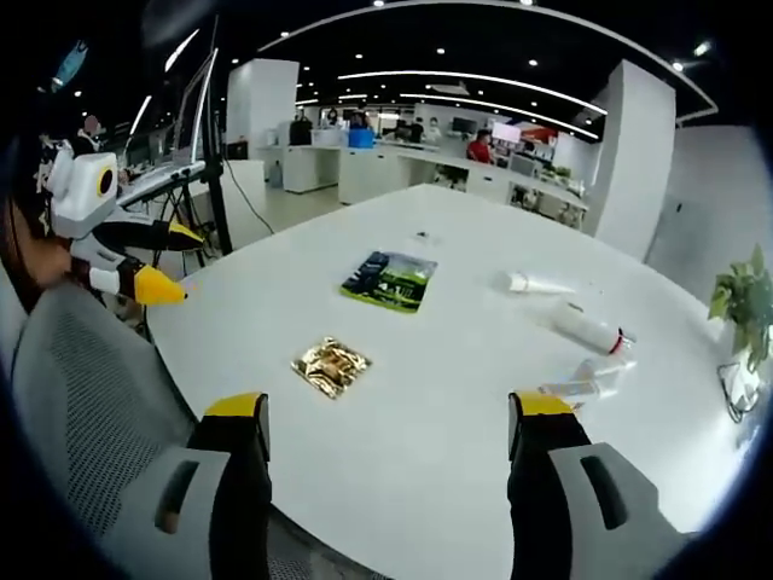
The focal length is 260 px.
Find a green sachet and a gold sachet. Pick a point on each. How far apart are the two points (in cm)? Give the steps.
Green sachet: at (389, 280), depth ~ 39.7 cm
Gold sachet: at (330, 366), depth ~ 25.6 cm
Difference across the image ~ 11.2 cm
Depth difference = 39.7 - 25.6 = 14.1 cm
Straight-line distance = sqrt(difference across the image**2 + depth difference**2) = sqrt(11.2**2 + 14.1**2) = 18.0 cm
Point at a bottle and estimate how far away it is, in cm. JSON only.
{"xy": [588, 328], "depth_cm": 29.3}
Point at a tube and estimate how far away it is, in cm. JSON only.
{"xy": [538, 285], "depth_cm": 40.0}
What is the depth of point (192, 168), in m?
0.330
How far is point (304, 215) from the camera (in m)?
2.718
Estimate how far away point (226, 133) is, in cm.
364.2
